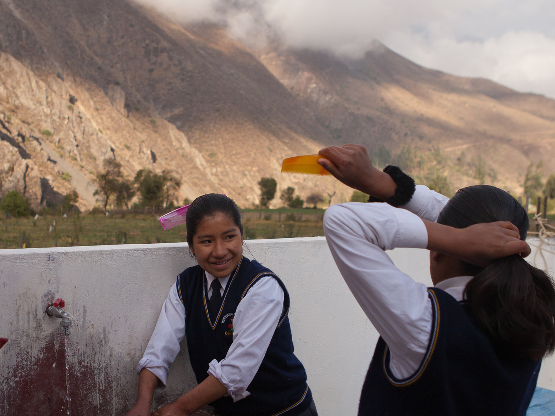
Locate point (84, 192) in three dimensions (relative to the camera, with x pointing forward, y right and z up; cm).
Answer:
(3962, -1335, 107)

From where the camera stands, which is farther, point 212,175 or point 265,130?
point 265,130

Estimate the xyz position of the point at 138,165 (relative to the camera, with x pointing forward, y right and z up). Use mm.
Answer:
(47452, -11434, 3520)

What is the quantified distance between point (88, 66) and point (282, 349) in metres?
57.3

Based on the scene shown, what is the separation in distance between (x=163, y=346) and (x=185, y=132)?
2398 inches

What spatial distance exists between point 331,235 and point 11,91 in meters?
46.3

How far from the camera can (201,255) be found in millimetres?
2091

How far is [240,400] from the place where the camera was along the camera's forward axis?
82.7 inches

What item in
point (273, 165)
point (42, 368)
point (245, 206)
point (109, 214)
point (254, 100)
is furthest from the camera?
point (254, 100)

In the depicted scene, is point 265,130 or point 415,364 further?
point 265,130

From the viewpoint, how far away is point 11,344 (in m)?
1.94

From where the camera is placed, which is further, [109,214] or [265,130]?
[265,130]

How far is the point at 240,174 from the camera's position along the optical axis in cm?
5813

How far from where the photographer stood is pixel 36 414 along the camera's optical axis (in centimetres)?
201

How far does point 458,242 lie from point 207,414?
1316 millimetres

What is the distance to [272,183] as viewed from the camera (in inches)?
2055

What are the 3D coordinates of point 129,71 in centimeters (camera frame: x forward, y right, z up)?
(6613, -1700, 1573)

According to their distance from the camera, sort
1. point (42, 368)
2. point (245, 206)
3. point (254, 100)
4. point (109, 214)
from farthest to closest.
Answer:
point (254, 100)
point (245, 206)
point (109, 214)
point (42, 368)

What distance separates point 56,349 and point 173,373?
1.77 feet

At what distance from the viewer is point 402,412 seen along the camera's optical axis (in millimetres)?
1321

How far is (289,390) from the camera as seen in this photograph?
2.15 metres

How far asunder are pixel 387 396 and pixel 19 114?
147ft

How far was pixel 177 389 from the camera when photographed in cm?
246
